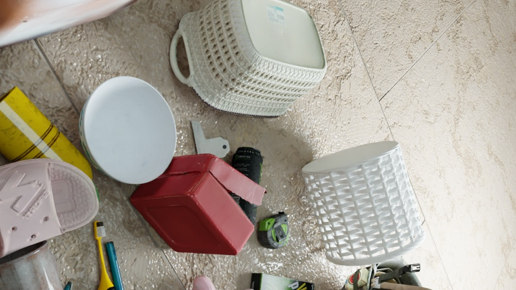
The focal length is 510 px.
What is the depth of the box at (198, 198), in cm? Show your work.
Edge pixels: (139, 185), (239, 252)
Real span ≈ 17.2 cm
Span in pixels = sqrt((239 - 139)^2 + (252 - 185)^2) = 120 px
Depth = focal length * real span / span in pixels = 510 * 17.2 / 120 = 73.1 cm
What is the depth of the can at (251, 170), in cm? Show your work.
Edge pixels: (257, 149), (249, 219)
Real span ≈ 12.0 cm
Span in pixels = sqrt((257 - 249)^2 + (219 - 149)^2) = 70 px
Depth = focal length * real span / span in pixels = 510 * 12.0 / 70 = 87.4 cm
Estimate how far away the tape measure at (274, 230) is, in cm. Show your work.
Edge pixels: (273, 214), (273, 249)
Real span ≈ 6.3 cm
Span in pixels = 249 - 214 = 35 px
Depth = focal length * real span / span in pixels = 510 * 6.3 / 35 = 91.8 cm
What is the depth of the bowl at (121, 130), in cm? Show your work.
Edge pixels: (128, 76), (128, 184)
Real span ≈ 14.9 cm
Span in pixels = 184 - 76 = 108 px
Depth = focal length * real span / span in pixels = 510 * 14.9 / 108 = 70.4 cm
